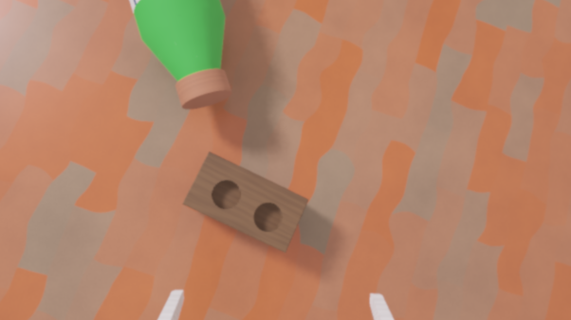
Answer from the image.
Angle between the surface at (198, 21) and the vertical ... 60°
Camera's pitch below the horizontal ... 79°
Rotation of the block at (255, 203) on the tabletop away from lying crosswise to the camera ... 25°
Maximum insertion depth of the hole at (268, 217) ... 0.3 inches
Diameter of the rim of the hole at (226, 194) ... 0.6 inches
